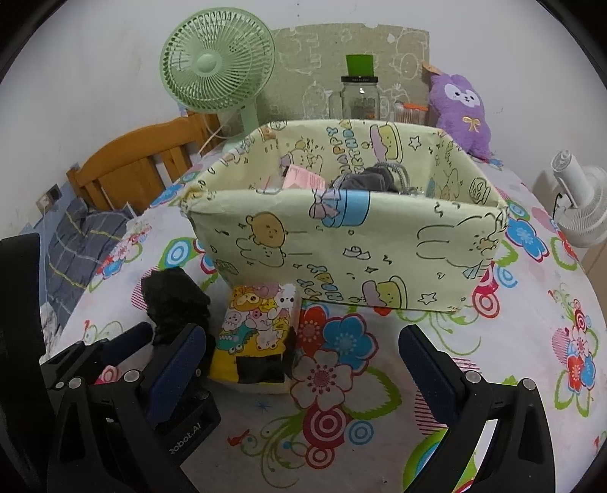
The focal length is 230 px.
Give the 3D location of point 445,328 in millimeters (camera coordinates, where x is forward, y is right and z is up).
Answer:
(145, 107, -51)

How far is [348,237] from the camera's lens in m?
0.118

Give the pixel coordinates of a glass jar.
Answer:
(359, 99)

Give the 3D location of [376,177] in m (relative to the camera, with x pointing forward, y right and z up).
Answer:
(0.163, 0.057, 0.063)

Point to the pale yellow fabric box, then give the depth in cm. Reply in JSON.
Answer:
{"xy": [342, 258], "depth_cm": 13.1}

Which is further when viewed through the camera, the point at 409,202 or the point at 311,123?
the point at 311,123

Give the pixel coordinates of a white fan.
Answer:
(581,201)

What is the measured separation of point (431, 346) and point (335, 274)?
74 mm

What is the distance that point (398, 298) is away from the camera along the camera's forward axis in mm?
147

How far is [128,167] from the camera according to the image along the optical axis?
2.094ft

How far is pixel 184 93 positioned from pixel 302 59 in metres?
0.291

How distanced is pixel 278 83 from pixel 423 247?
0.559 metres

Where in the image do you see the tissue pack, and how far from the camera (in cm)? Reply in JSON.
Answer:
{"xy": [258, 330], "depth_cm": 14.1}

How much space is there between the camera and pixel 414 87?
0.395 meters

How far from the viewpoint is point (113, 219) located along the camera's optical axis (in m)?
0.677

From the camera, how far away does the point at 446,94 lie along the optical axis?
12.72 inches

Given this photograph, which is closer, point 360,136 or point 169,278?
point 169,278

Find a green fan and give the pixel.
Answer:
(216, 65)

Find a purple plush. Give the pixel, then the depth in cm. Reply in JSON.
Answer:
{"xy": [461, 110], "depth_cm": 31.4}

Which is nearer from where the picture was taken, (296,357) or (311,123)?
(296,357)

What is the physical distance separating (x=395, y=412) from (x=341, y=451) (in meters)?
0.041

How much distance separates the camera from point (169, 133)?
1.764ft

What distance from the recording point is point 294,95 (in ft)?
1.549
